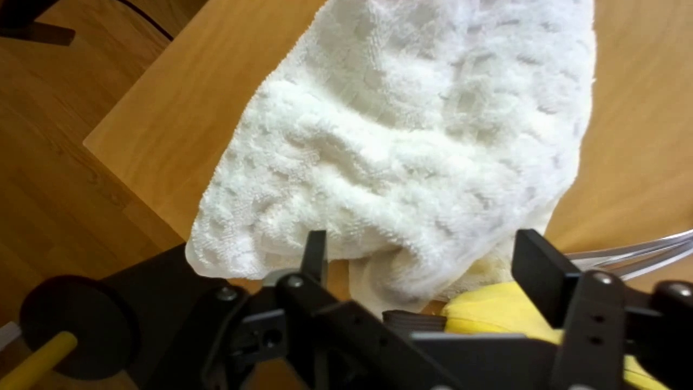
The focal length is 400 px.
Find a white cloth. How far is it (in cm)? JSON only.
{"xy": [405, 145], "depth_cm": 18.7}
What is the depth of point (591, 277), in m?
0.119
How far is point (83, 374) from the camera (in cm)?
131.5
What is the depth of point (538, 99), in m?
0.174
